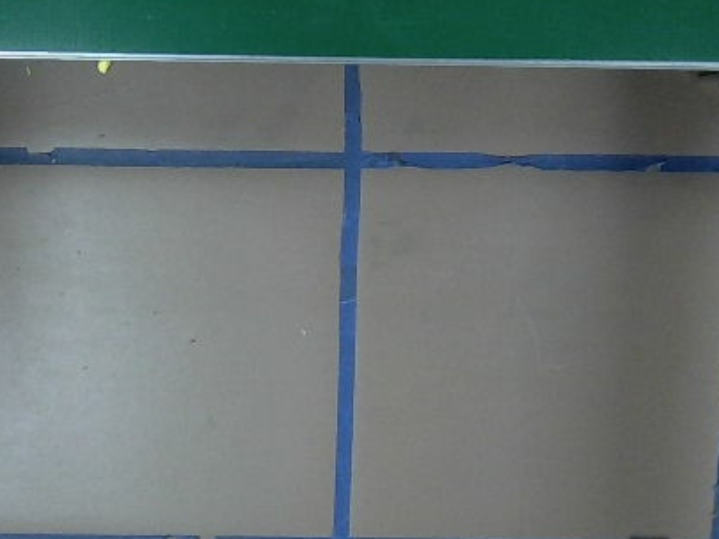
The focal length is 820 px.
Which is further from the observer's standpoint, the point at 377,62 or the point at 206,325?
the point at 206,325

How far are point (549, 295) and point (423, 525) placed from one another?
165 mm

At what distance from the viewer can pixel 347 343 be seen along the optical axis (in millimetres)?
501

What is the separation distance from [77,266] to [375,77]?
0.210m

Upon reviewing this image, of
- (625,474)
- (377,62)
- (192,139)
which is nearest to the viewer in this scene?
(377,62)

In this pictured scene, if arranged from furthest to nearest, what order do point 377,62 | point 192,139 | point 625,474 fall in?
point 625,474, point 192,139, point 377,62

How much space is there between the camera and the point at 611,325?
0.511m

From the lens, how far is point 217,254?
48.8cm

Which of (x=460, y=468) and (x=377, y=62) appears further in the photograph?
(x=460, y=468)

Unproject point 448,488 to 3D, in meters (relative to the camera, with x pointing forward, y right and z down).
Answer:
(0.519, 0.055, 0.137)

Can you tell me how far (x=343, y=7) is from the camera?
1.310 feet

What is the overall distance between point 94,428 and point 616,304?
0.328m

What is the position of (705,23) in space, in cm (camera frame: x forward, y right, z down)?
(41.3, 17.0, -12.1)

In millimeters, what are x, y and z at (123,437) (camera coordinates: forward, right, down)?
(500, -146, 104)

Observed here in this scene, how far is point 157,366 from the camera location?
1.625ft

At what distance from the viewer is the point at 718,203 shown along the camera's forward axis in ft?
1.653

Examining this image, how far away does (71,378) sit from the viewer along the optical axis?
0.493m

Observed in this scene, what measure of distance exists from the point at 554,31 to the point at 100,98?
25.5 cm

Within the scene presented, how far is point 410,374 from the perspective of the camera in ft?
1.663

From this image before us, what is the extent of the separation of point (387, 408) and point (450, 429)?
0.135 ft

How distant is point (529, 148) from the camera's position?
19.36 inches

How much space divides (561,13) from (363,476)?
29.3 centimetres

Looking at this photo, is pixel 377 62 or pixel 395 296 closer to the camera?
pixel 377 62
